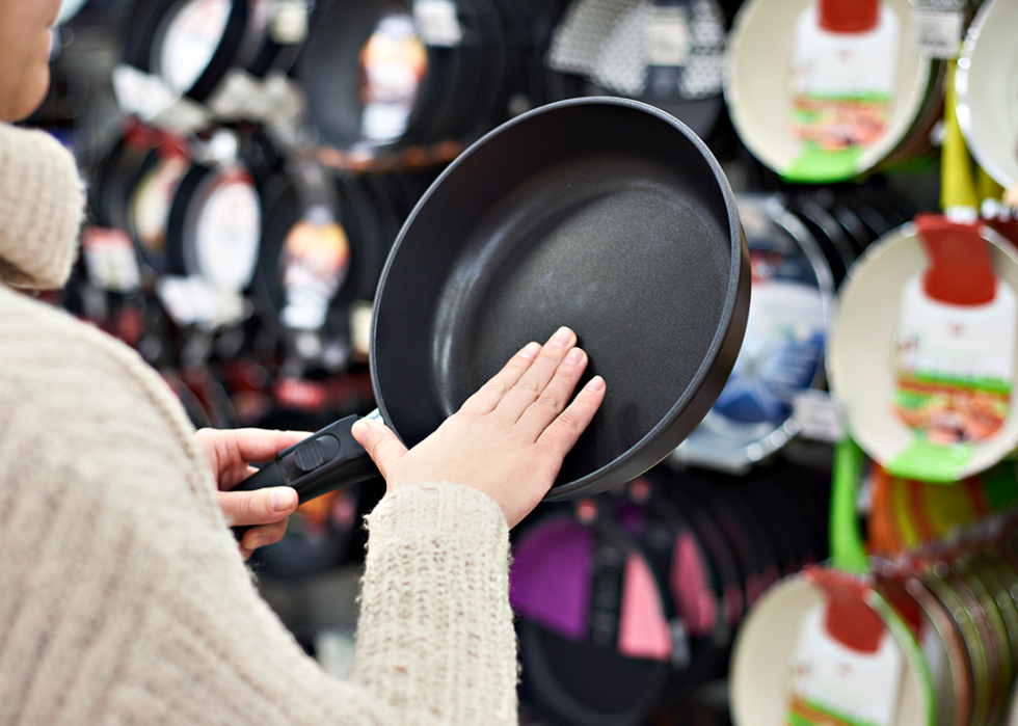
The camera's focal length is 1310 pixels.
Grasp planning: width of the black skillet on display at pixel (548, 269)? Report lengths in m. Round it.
0.24 meters
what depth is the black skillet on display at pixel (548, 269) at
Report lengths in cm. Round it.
90 centimeters
